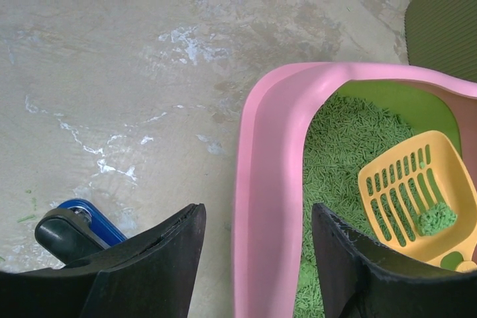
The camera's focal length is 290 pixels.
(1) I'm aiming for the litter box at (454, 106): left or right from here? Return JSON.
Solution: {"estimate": "right"}
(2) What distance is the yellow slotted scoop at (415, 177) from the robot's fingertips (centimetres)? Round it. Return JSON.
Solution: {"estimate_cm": 18}
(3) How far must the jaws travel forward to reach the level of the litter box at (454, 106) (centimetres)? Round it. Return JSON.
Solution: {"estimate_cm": 18}
